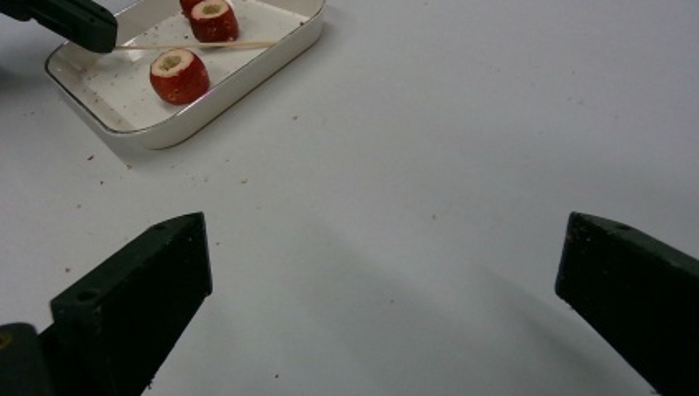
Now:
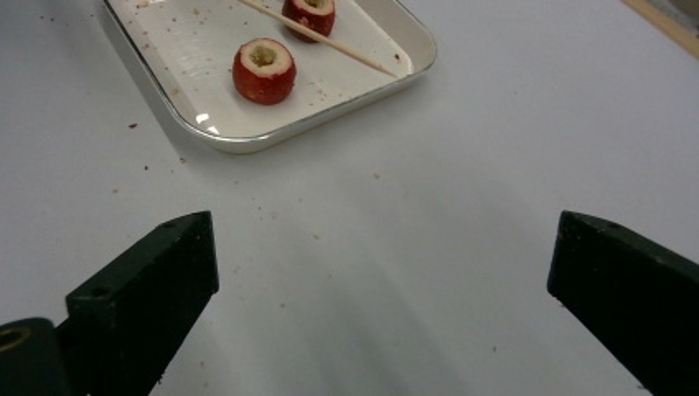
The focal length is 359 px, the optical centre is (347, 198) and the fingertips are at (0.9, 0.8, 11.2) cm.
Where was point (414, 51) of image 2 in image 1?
[311, 10]
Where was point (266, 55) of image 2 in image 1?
[173, 61]
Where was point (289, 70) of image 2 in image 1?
[192, 63]
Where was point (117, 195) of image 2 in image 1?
[81, 209]
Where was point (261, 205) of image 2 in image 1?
[194, 175]
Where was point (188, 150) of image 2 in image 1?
[134, 158]
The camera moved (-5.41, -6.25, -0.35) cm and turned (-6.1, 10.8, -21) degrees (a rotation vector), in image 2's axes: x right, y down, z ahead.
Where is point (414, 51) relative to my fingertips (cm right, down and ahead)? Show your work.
Same point in image 1: (311, 10)
Lens distortion: small
With the camera's turn undone = (311, 10) rotated by (6.1, -10.8, 21) degrees = (322, -59)
Shift in y = -59 - 51 = -110 px
Pixels from centre = -59 - 198 = -257 px
Depth = (focal length * move down - pixels from centre * move ahead) / shift = (359 * (-6.25) - (-257) * (-0.35)) / (-110) = (-2243.75 - 89.95) / (-110) = -2333.7 / (-110) = 21.2 cm
Right of the camera = (x - centre x) * depth / focal length = (414 - 347) * 21.2 / 359 = 4.0 cm
Down from the camera = (y - centre y) * depth / focal length = (51 - 198) * 21.2 / 359 = -8.7 cm
Offset = (right, down, depth) - fingertips = (4.0, -8.7, 21.2) - (0.9, 0.8, 11.2) = (3.1, -9.5, 10.0) cm
Between the fingers? no
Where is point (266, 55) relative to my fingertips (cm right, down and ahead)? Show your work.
Same point in image 1: (173, 61)
Lens distortion: small
With the camera's turn undone = (173, 61) rotated by (6.1, -10.8, 21) degrees = (150, -80)
Shift in y = -80 - 55 = -135 px
Pixels from centre = -80 - 198 = -278 px
Depth = (focal length * move down - pixels from centre * move ahead) / shift = (359 * (-6.25) - (-278) * (-0.35)) / (-135) = (-2243.75 - 97.3) / (-135) = -2341.05 / (-135) = 17.3 cm
Right of the camera = (x - centre x) * depth / focal length = (266 - 347) * 17.3 / 359 = -3.9 cm
Down from the camera = (y - centre y) * depth / focal length = (55 - 198) * 17.3 / 359 = -6.9 cm
Offset = (right, down, depth) - fingertips = (-3.9, -6.9, 17.3) - (0.9, 0.8, 11.2) = (-4.8, -7.7, 6.1) cm
Between the fingers? no
